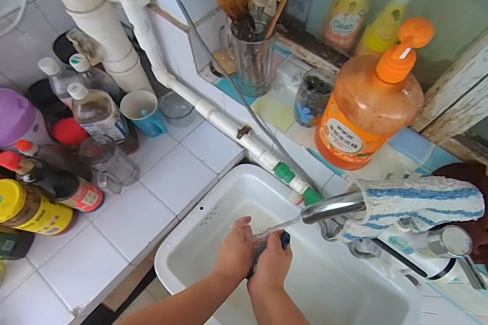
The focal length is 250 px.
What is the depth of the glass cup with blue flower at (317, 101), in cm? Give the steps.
Endpoints: (323, 69), (301, 126)
Physical size: about 11.5 cm
Size in the image = sqrt((323 - 301)^2 + (126 - 69)^2) = 61 px
Distance from the camera = focal length * physical size / size in the image = 250 * 11.5 / 61 = 47.1 cm
